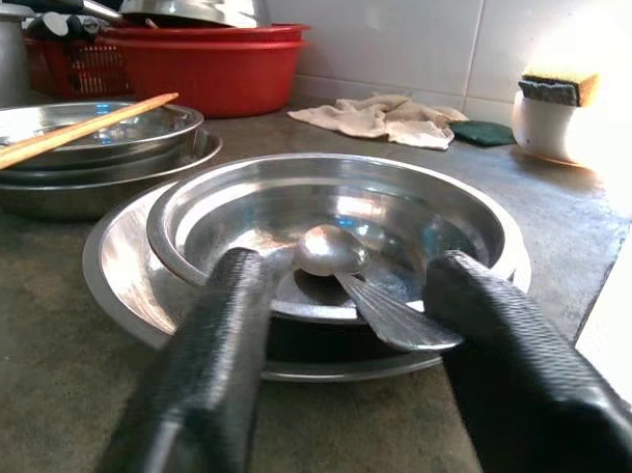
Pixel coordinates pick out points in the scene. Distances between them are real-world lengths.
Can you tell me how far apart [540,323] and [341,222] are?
160mm

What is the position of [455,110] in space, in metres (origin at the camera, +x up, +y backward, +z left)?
(0.166, -0.551, -0.183)

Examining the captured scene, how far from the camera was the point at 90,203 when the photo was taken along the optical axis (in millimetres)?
246

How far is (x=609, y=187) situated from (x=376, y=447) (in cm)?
34.2

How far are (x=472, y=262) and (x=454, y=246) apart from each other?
10.5cm

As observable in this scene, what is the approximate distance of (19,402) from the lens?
13.7cm

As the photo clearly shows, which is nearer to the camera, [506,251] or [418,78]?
[506,251]

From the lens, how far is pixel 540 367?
6.1 cm

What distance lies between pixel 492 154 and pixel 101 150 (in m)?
0.372

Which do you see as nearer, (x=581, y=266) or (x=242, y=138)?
(x=581, y=266)

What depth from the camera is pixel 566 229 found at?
0.278 metres

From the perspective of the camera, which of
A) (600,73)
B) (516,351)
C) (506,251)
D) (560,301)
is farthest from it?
(600,73)

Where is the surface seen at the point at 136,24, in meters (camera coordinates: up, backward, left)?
(0.261, -0.511, 0.221)

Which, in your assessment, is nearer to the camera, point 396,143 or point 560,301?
point 560,301

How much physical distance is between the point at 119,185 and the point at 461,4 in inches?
19.40

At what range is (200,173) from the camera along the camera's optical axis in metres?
0.200

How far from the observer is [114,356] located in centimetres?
15.7

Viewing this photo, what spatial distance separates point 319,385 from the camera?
148mm

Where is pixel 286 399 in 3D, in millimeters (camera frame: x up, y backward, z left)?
(-54, -141, 10)

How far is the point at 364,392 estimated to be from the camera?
0.146 meters

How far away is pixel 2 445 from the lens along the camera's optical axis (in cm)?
12.4

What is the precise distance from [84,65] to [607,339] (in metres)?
0.746

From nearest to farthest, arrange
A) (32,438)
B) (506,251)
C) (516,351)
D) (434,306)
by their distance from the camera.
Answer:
(516,351)
(434,306)
(32,438)
(506,251)
